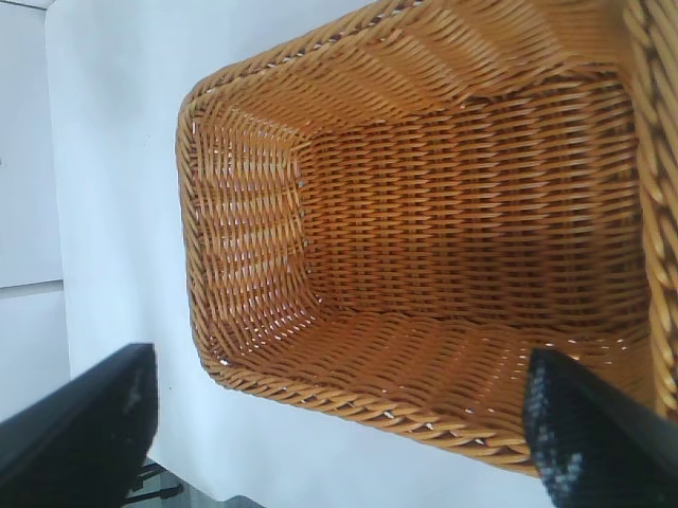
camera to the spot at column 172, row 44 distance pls Depth: 47.3cm.
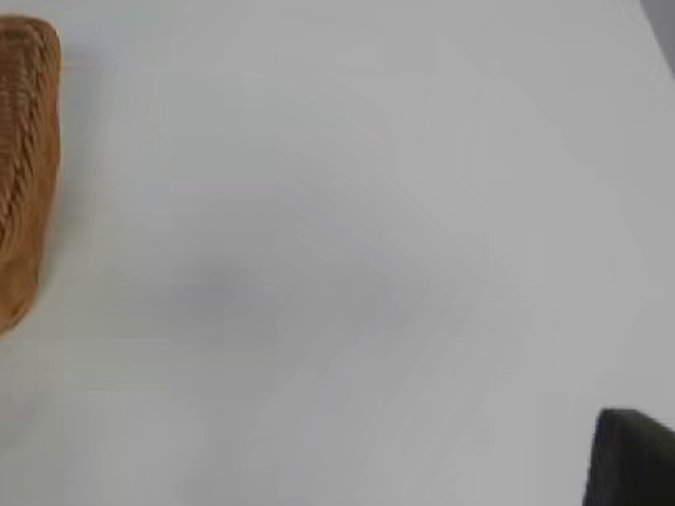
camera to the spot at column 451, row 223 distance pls Depth: 45.1cm.
